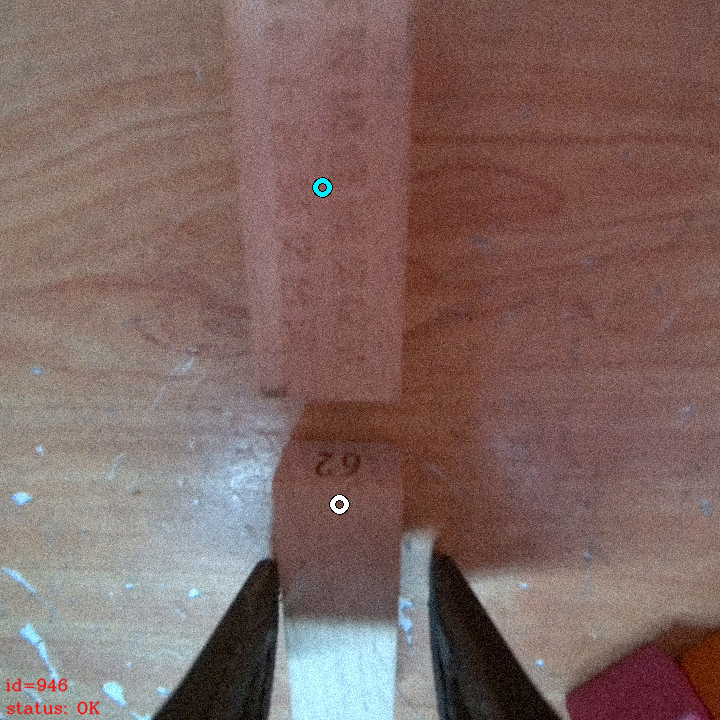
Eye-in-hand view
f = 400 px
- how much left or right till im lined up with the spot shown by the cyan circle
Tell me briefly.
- 0.006 meters left, approximately.
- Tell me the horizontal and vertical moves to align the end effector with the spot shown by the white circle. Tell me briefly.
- 0.004 meters left and 0.030 meters up, roughly.
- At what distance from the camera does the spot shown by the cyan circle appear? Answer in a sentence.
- I'd estimate 0.057 meters.
